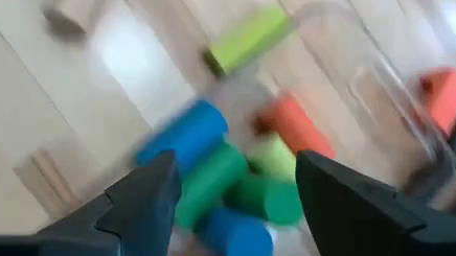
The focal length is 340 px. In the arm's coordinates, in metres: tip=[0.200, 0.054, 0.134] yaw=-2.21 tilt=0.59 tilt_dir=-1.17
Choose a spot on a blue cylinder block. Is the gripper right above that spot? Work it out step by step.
Blue cylinder block: pixel (186, 134)
Spot straight below the gripper: (161, 157)
Offset right in the image ≈ 0.010 m
Offset up in the image ≈ 0.015 m
Image right, in the arm's axes = (cos(yaw), sin(yaw)) = (cos(-2.21), sin(-2.21)) = (-0.597, -0.803)
Image up, in the arm's axes = (-sin(yaw), cos(yaw)) = (0.803, -0.597)
Move = offset right * image right + offset up * image up = 0.010 * (-0.597, -0.803) + 0.015 * (0.803, -0.597) = (0.006, -0.017) m
New position = tip + move = (0.200, 0.054) + (0.006, -0.017) = (0.206, 0.037) m
Distance to move = sqrt(0.006^2 + (-0.017)^2) = 0.018 m
Lined up (within 0.02 m)? 0.018 < 0.02, so yes
